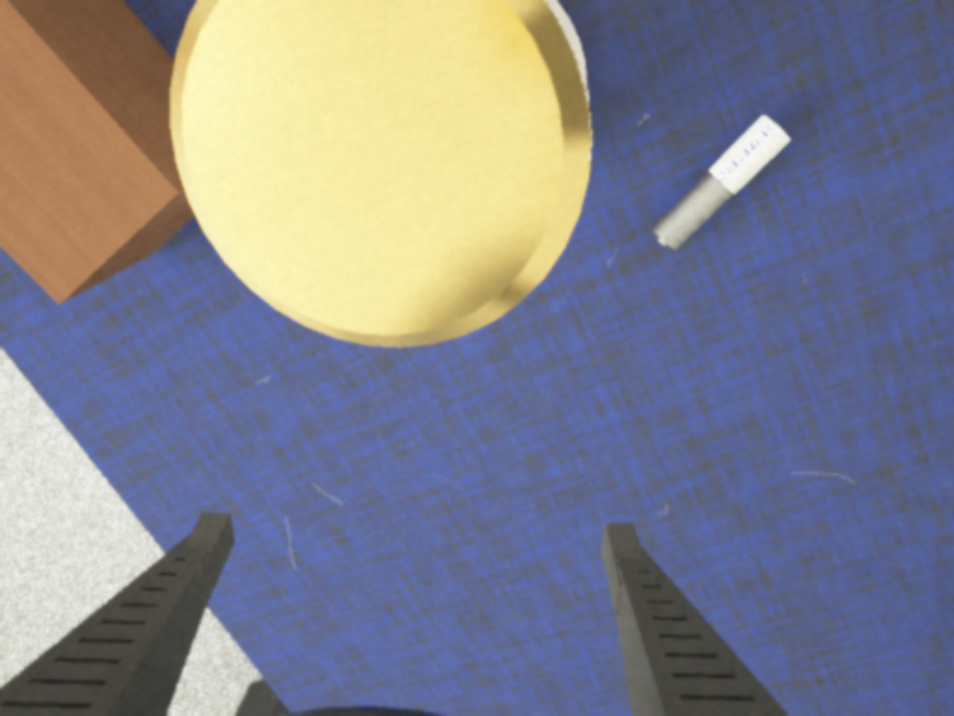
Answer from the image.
The straight-line distance between the gripper tips and the battery at [720, 183] is 0.14 m.
From the hand's current position, the spot at pixel [938, 135] is to the right.
To aim the arm at the can at [384, 155], jog it 0.00 m to the left and 0.08 m up.
The estimated depth of the can at [384, 155] from the camera is 0.11 m.
With respect to the gripper tips, the lateral displacement of the spot at pixel [876, 502] is 0.15 m to the right.
Depth-wise, along the approach, the spot at pixel [938, 135] lies in front of the fingers by 0.10 m.
